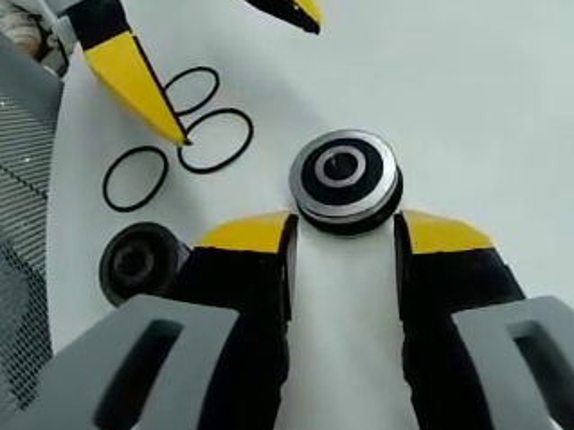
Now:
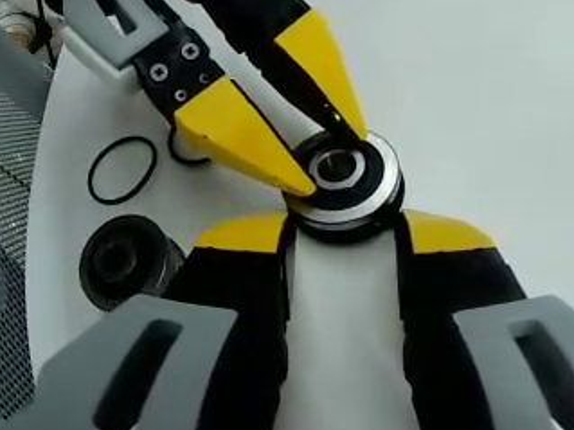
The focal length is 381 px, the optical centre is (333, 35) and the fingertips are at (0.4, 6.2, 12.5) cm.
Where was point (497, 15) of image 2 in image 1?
[491, 19]
